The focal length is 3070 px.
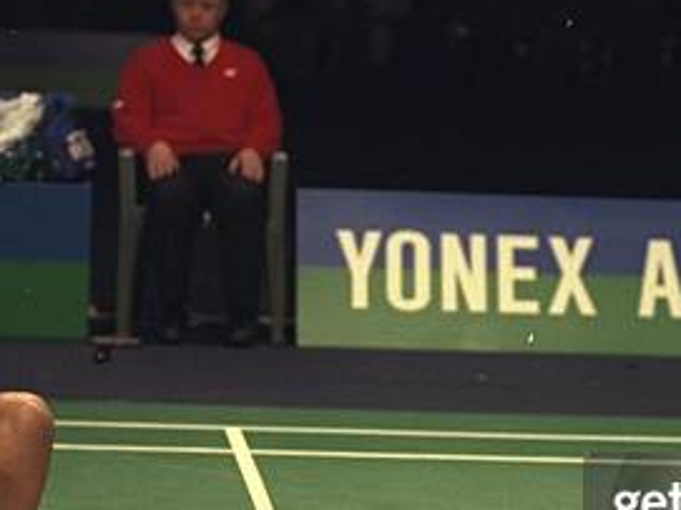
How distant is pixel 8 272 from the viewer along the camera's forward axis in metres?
13.8

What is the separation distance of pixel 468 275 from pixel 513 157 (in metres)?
8.79

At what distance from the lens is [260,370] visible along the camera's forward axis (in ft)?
43.1

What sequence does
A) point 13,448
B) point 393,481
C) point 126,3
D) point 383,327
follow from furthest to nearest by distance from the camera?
point 126,3
point 383,327
point 393,481
point 13,448

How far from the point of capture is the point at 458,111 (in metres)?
24.8

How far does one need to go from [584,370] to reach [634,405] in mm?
910

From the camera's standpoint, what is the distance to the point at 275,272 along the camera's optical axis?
14.0 metres

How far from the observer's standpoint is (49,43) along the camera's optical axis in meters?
22.4

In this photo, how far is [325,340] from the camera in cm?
1369

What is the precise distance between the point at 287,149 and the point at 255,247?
333 inches

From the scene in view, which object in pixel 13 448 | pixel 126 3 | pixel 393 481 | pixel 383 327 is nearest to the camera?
pixel 13 448

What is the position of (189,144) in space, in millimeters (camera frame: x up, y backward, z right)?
(492, -13734, -671)

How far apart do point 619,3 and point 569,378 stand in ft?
40.5

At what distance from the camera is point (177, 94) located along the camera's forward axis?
1375 cm

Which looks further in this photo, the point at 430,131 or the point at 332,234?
the point at 430,131

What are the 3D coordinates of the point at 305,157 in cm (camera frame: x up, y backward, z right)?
(70, -2195, -25)

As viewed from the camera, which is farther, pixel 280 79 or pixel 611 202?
pixel 280 79

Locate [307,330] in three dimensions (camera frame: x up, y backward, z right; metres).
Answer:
(-0.34, -13.71, -0.15)

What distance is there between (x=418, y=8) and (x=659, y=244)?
12.2 meters

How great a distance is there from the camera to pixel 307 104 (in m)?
24.6

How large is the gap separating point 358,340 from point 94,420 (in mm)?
2208

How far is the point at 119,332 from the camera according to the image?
13733mm
